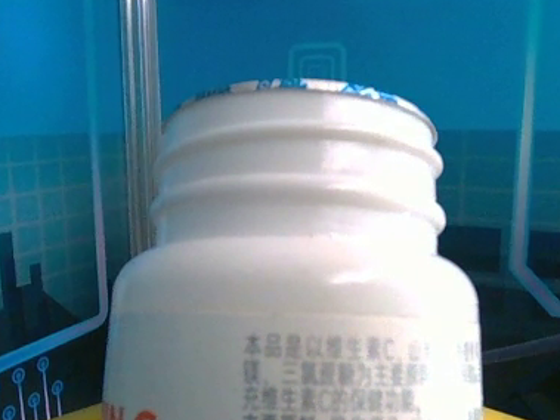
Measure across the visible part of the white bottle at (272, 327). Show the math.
True size ≈ 4.3 cm
Endpoints: (110, 327), (479, 327)
Size in pixels = 479 − 110 = 369 px
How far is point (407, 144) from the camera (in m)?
0.07
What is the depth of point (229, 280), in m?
0.06
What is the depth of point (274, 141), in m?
0.06
